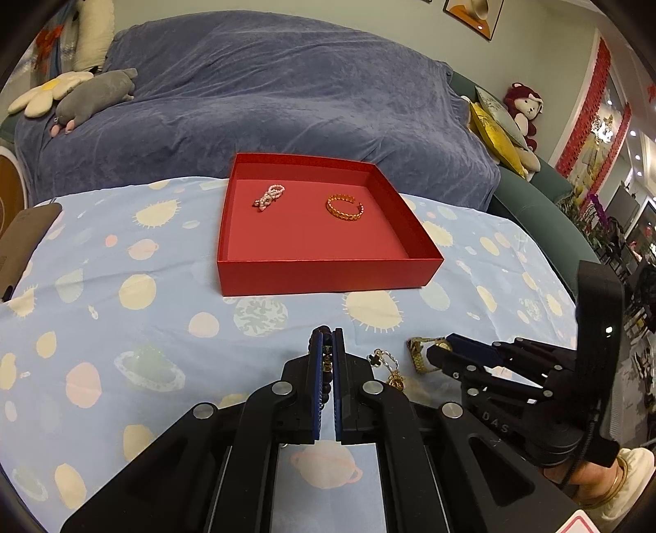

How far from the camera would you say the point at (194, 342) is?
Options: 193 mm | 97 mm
193 mm
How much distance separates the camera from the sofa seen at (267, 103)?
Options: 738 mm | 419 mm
738 mm
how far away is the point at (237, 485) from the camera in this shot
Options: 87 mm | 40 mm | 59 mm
40 mm
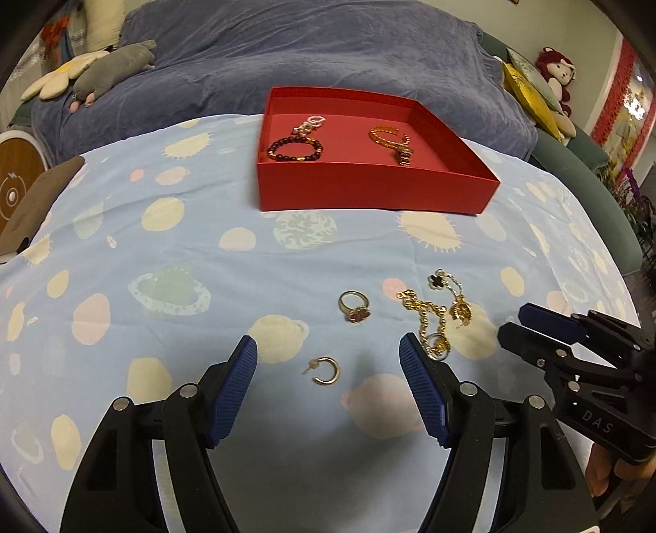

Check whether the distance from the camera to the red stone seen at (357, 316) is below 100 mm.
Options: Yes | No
No
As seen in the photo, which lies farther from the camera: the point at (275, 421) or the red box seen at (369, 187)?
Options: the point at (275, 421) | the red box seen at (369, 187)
the red box seen at (369, 187)
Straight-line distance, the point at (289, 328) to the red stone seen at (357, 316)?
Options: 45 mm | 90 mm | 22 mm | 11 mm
45 mm
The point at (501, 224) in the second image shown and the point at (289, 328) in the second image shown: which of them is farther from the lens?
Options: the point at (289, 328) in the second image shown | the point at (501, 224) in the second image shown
the point at (501, 224) in the second image shown
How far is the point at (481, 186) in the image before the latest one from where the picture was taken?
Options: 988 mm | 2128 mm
988 mm
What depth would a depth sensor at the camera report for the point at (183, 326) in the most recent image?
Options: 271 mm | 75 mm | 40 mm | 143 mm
143 mm
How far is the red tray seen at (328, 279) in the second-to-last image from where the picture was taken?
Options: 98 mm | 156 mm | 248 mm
248 mm
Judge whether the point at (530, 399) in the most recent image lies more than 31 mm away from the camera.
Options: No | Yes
Yes
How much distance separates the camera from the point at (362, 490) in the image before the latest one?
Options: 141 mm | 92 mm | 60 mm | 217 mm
141 mm
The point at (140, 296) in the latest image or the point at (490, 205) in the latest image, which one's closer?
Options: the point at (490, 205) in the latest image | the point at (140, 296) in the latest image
the point at (140, 296) in the latest image
